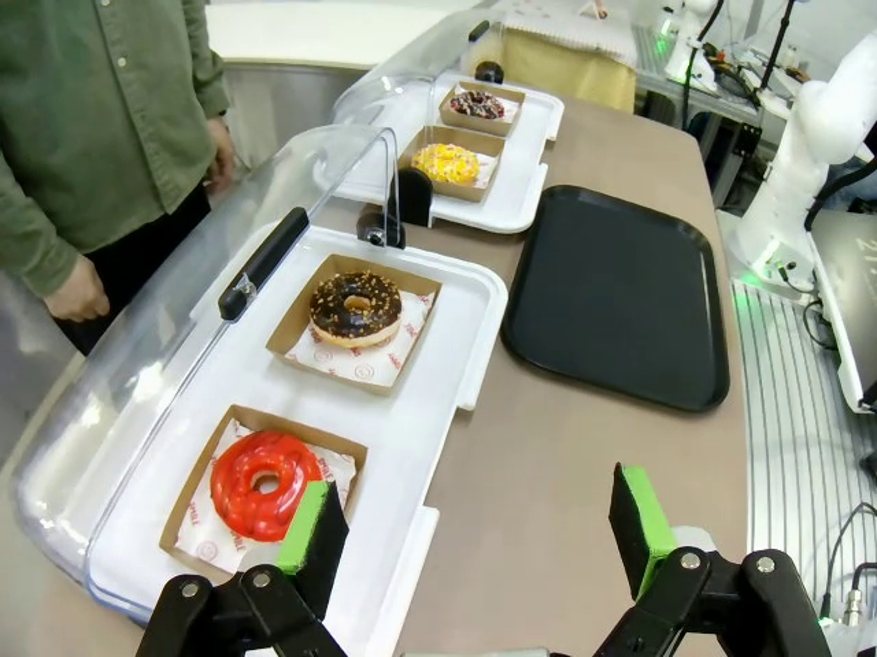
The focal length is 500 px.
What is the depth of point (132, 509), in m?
0.360
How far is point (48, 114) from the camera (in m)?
0.425
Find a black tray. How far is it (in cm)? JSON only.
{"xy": [617, 308], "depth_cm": 55.8}
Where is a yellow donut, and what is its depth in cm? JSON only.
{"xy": [446, 163], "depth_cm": 65.6}
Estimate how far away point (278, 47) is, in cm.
107.4
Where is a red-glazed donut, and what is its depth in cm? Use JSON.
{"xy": [256, 513], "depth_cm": 33.9}
